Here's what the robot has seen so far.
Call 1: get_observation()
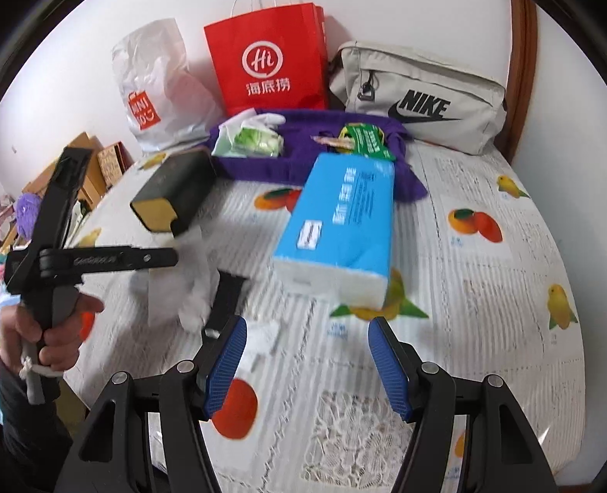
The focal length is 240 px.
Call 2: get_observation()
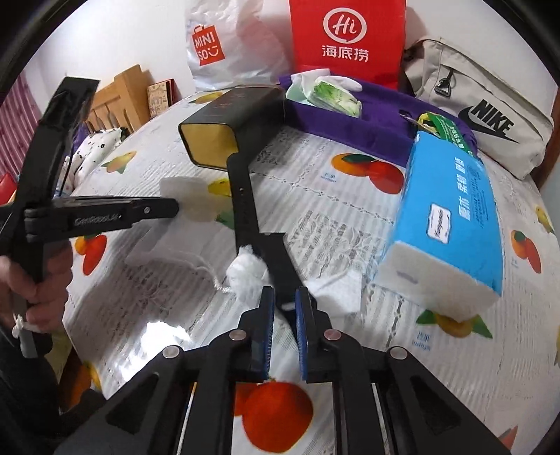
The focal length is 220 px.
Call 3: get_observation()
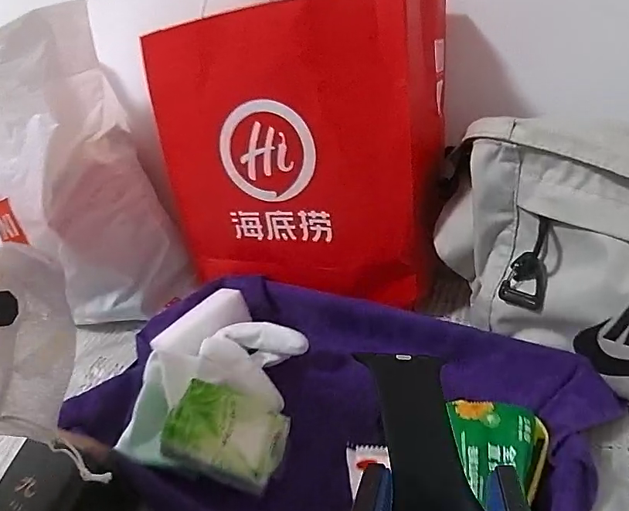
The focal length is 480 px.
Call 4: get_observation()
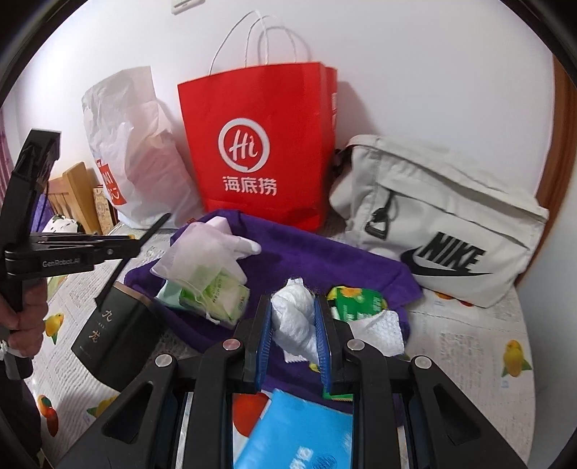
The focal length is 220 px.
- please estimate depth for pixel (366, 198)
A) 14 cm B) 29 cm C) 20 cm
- B
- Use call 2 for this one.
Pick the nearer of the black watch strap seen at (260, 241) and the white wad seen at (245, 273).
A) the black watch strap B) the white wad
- B
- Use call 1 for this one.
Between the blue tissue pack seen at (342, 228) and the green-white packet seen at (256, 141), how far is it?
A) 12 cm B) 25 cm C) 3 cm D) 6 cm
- B
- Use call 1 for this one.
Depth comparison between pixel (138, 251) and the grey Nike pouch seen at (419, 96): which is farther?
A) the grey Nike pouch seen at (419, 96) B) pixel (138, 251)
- A
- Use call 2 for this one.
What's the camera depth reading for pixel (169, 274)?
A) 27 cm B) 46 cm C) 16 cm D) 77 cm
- C
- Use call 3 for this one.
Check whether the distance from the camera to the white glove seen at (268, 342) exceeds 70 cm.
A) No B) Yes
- A
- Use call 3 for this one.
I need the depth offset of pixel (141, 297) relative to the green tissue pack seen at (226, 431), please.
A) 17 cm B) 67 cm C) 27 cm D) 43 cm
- A
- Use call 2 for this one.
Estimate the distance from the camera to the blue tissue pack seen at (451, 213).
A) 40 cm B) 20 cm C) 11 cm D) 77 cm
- C
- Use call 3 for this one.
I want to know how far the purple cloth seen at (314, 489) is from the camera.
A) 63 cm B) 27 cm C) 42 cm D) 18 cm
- B
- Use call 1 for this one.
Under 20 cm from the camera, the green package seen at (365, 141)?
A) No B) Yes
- A
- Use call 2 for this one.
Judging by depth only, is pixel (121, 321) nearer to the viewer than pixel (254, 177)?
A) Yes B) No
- A
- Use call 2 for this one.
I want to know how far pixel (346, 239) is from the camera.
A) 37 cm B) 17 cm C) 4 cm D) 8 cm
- B
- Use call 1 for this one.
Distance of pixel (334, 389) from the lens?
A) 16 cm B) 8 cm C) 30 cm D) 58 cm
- A
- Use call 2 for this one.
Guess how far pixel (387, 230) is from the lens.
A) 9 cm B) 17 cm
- B
